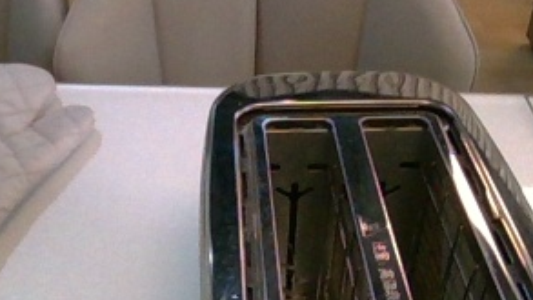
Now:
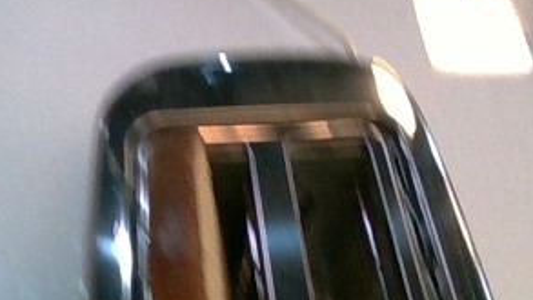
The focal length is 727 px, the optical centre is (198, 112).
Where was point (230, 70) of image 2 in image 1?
[312, 78]
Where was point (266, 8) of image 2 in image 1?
hidden
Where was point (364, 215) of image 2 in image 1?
[428, 183]
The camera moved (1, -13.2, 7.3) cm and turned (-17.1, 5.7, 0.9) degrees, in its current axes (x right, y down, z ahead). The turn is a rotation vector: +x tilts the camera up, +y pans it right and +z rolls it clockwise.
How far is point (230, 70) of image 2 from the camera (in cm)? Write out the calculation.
Match in image 1: (312, 78)
Lens distortion: small
Without the rotation = (312, 78) rotated by (17.1, -5.7, -0.9) degrees = (241, -149)
Disparity in y = -149 - 70 = -219 px
Pixels from centre = -149 - 112 = -261 px
Depth = (focal length * move down - pixels from centre * move ahead) / disparity = (727 * (-13.2) - (-261) * 7.3) / (-219) = (-9596.4 - (-1905.3)) / (-219) = -7691.1 / (-219) = 35.1 cm
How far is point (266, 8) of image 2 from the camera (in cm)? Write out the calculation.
Match in image 1: hidden, so can't triangulate
Depth by eye: about 68.5 cm
